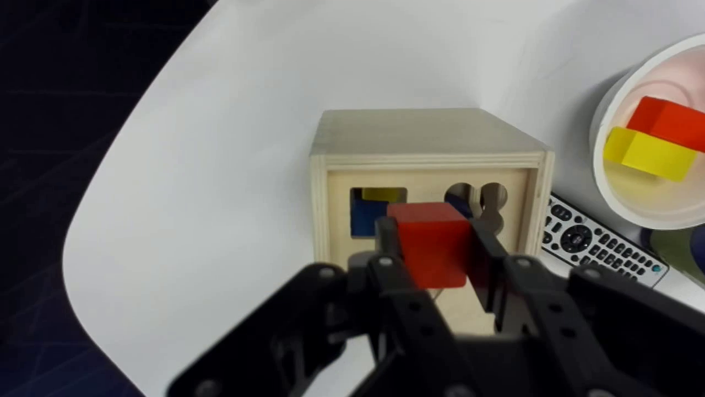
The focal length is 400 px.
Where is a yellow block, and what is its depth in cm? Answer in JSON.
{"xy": [650, 154], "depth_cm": 33.6}
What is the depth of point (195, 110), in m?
0.346
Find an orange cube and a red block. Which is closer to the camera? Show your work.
Orange cube: pixel (433, 251), depth ≈ 16.0 cm
Red block: pixel (672, 124), depth ≈ 32.6 cm
Compare the depths: 16.0 < 32.6
Closer: orange cube
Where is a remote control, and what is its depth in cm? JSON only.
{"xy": [605, 242], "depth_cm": 38.6}
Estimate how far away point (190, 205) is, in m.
0.379
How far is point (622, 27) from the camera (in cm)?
33.4
